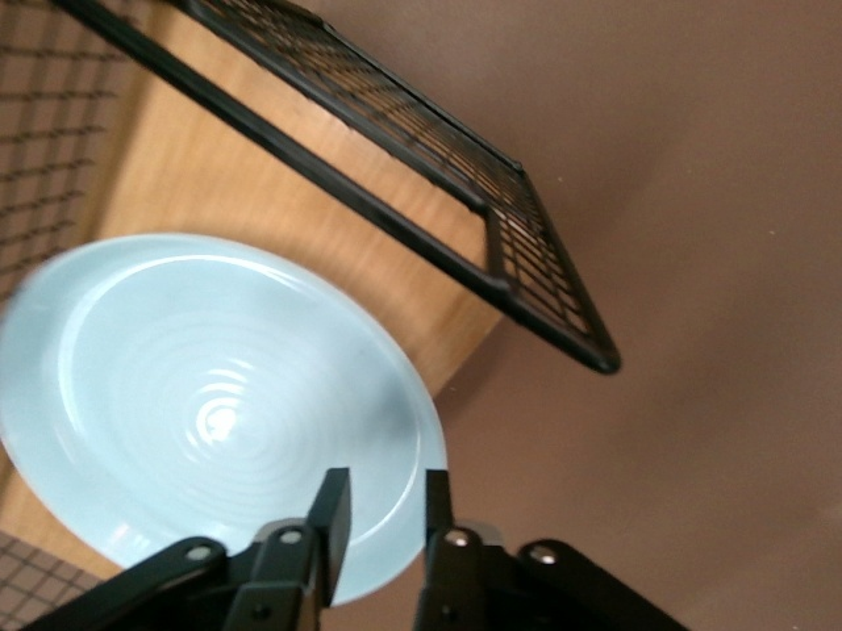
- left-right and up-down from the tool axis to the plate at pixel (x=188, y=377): Left: 0.08 m, up: 0.03 m.
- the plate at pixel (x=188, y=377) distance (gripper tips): 0.10 m.
